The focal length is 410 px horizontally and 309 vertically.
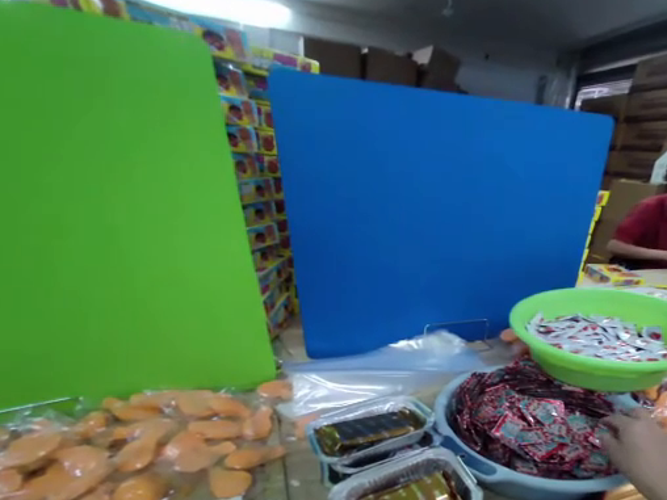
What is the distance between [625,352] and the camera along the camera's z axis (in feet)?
1.657

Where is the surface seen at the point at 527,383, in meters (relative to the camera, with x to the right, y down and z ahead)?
(0.282, 0.262, 0.537)

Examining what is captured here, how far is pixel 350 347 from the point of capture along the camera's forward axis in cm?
81.1

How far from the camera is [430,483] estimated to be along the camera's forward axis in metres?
0.338

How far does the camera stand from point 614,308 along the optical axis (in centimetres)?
64.2

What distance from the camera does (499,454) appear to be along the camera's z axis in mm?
409

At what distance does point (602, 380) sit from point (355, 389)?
0.392m

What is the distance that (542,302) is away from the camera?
0.682 meters

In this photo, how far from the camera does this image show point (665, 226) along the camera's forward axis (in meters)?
1.627

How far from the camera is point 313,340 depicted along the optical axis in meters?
0.806

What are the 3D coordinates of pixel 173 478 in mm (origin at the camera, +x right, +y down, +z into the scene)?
(-189, 357, 502)

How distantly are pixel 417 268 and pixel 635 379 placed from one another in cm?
46.0

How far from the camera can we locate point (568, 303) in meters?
0.674

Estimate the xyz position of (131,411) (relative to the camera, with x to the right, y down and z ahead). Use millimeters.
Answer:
(-270, 298, 624)
